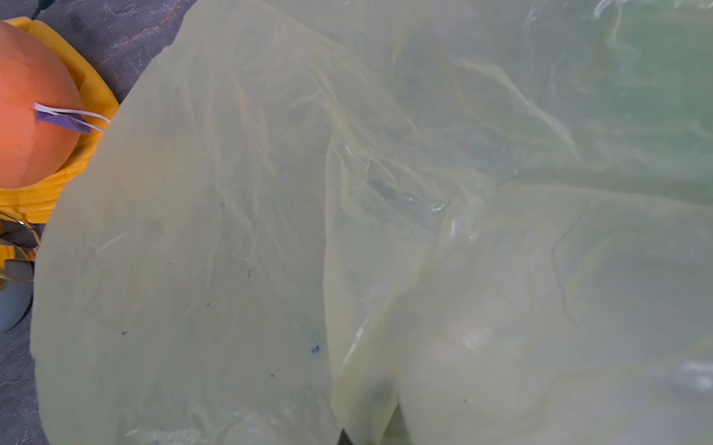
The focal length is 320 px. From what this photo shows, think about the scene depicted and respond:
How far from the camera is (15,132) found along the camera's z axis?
24.8cm

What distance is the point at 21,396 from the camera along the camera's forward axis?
291mm

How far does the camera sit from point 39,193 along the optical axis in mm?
305

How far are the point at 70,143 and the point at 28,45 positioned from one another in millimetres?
73

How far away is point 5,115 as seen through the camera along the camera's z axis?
24.2 cm

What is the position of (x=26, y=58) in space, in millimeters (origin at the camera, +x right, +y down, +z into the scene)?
(-250, -116, 256)

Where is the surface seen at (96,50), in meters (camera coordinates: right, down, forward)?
(-0.268, -0.167, 0.345)

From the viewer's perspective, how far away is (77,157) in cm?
29.3

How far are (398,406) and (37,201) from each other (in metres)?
0.36

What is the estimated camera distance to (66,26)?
0.36 m

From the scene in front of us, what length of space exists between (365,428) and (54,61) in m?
0.36

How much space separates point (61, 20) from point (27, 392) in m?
0.35

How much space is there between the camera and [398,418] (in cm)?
17.7

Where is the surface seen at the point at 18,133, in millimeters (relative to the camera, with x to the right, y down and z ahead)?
(-249, -61, 249)

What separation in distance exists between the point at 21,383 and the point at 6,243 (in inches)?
4.58

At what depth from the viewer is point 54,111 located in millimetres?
255

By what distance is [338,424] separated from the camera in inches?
7.91
